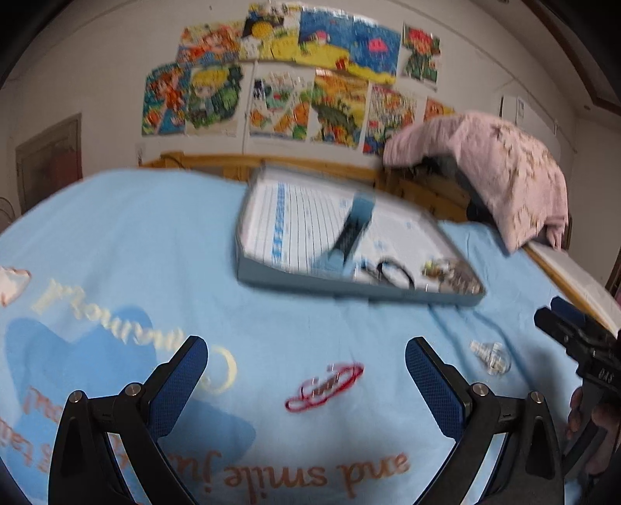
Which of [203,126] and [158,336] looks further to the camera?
[203,126]

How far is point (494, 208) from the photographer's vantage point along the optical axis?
42.7cm

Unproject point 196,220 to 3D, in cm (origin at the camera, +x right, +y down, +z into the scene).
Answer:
(-12.4, -5.7, 24.6)

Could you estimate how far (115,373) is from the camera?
0.371ft

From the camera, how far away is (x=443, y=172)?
2.283ft

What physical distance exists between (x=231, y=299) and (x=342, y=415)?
135 mm

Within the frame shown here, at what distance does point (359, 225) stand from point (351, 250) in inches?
1.03

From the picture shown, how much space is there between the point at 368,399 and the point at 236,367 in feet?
0.338

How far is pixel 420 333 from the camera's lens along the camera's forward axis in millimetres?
230

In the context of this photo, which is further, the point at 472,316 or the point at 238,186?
the point at 238,186

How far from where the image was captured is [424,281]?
30.3 centimetres

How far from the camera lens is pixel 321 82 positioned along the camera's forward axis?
2.686 feet

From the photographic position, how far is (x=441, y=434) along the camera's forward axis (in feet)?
0.426

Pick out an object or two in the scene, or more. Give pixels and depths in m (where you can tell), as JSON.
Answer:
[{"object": "red bracelet", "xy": [325, 387]}, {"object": "grey tray", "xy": [272, 272], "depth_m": 0.211}, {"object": "blue clip", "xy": [349, 237], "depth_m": 0.228}, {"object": "black ring", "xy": [392, 272]}]

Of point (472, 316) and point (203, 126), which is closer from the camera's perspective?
point (472, 316)

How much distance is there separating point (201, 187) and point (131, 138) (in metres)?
1.029

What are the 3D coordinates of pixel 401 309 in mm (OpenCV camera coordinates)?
(106, 44, 253)

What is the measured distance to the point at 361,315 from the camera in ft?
0.768
